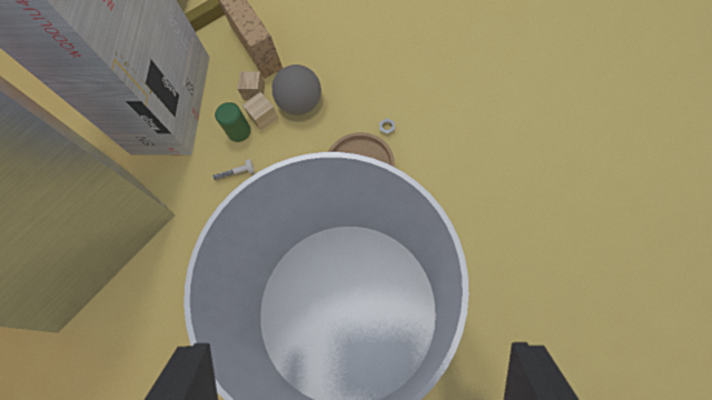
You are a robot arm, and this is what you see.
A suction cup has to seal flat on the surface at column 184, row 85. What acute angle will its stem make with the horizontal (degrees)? 0
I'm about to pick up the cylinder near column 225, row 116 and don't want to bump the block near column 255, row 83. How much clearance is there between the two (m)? 0.022
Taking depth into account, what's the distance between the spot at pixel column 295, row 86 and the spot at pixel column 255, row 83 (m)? 0.051
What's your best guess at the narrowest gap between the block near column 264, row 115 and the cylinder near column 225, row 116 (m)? 0.005
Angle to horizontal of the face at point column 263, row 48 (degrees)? 90
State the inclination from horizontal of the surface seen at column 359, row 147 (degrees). 0
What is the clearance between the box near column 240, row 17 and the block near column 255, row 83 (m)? 0.004
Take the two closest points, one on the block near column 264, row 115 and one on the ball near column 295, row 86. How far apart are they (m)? 0.003
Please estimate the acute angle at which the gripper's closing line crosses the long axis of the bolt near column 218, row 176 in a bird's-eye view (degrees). 17
